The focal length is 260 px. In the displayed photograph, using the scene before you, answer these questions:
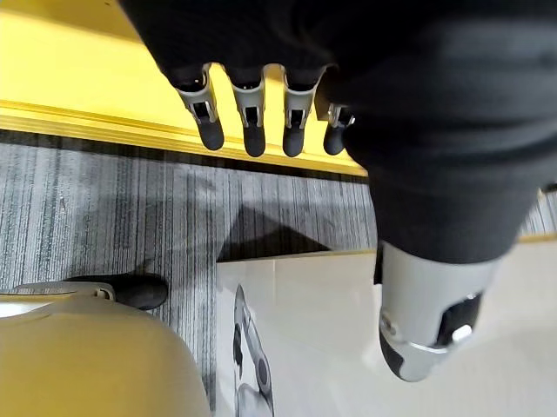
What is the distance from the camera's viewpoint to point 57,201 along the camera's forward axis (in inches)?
18.89

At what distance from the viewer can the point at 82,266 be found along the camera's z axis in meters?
0.479

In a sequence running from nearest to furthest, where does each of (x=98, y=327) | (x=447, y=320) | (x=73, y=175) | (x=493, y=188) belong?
(x=493, y=188) < (x=447, y=320) < (x=98, y=327) < (x=73, y=175)

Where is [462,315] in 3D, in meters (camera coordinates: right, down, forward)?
(0.049, 0.028, 0.073)

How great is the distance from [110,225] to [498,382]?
1.906ft

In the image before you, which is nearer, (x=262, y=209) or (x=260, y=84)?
(x=260, y=84)

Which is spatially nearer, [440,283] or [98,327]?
[440,283]

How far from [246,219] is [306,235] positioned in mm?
157

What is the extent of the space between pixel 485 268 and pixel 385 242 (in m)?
0.023

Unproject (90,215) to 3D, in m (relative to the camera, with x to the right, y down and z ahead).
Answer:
(-0.366, -0.001, 0.495)

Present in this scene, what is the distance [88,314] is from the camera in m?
0.136

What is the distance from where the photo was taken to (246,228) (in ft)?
1.975

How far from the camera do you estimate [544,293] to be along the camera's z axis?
0.114m

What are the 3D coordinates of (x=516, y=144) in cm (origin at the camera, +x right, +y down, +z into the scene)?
(4.1, -1.3, 4.7)

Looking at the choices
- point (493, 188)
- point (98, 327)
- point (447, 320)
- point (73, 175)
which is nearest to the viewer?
point (493, 188)

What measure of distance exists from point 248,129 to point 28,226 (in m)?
0.530

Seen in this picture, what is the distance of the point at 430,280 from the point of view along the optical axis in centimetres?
6.9

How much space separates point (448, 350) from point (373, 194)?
0.182 ft

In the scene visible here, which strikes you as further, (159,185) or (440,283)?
(159,185)

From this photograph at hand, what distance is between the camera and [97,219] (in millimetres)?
499

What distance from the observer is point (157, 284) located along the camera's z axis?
0.497m

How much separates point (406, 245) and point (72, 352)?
5.17 inches

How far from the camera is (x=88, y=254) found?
0.485m
